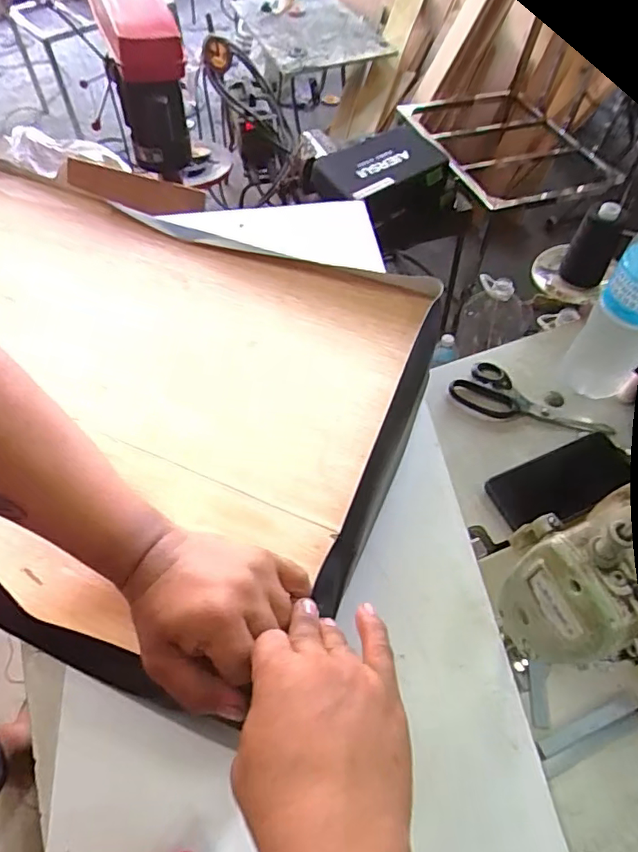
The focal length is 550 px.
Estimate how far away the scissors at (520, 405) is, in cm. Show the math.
Edge pixels: (474, 364), (610, 436)
True span across the view ≈ 18.7 cm
Apparent span = √((610 − 474)² + (436 − 364)²) = 154 px
Distance from the camera = focal length × true span ÷ apparent span = 550 × 18.7 ÷ 154 = 66.8 cm
